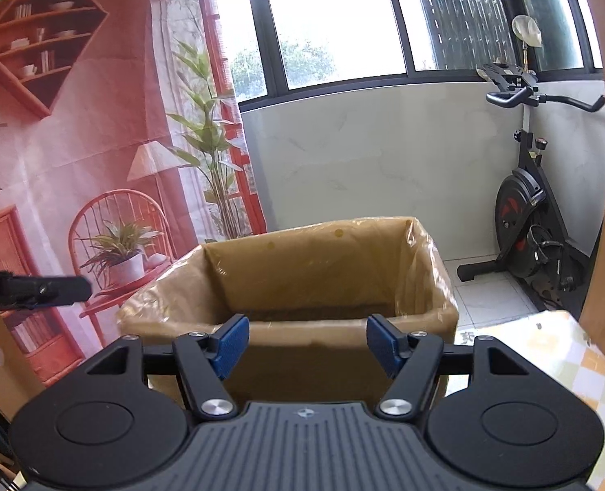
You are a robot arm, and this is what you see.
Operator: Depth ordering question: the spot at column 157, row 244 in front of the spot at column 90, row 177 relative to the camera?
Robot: No
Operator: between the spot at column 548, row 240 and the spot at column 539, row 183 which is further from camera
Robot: The spot at column 539, row 183
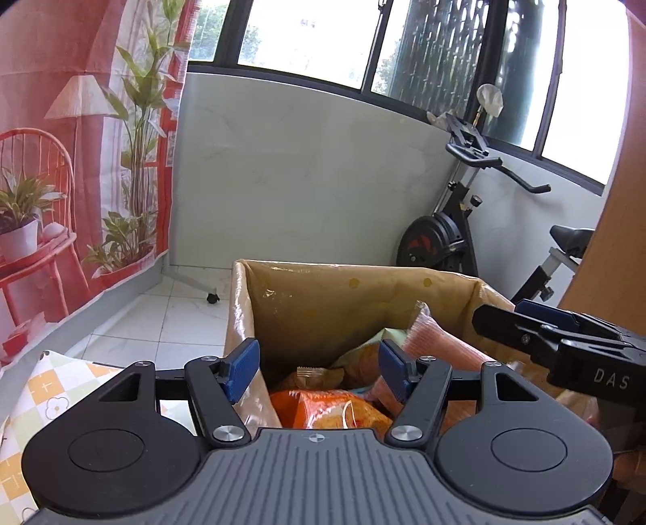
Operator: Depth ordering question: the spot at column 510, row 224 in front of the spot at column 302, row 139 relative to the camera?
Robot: Yes
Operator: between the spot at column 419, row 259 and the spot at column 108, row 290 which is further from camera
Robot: The spot at column 419, row 259
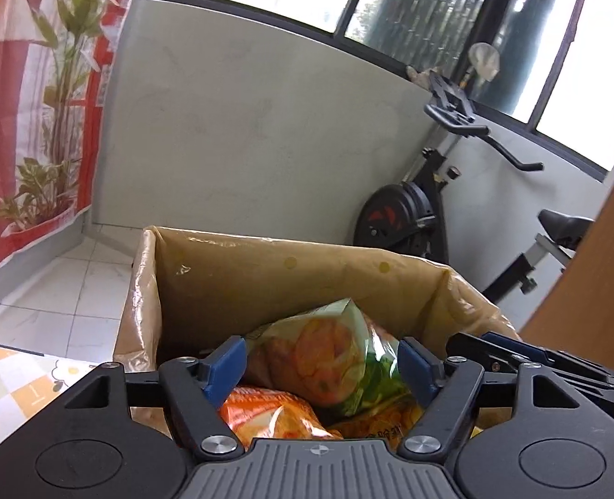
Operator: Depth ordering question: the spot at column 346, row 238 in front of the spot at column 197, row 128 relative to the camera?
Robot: No
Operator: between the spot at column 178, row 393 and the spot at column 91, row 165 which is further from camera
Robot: The spot at column 91, row 165
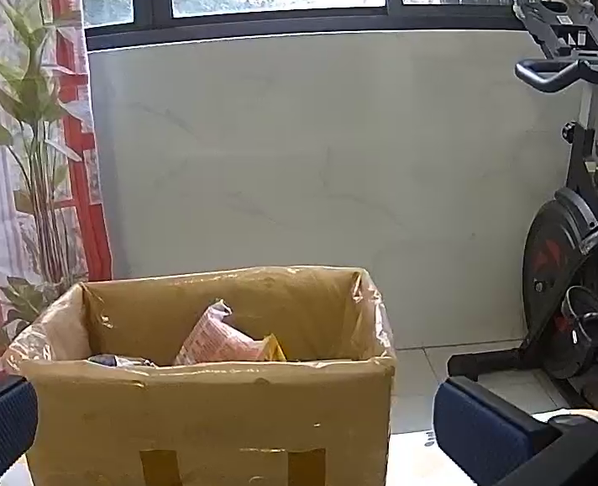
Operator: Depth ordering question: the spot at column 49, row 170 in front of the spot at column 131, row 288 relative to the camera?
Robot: No
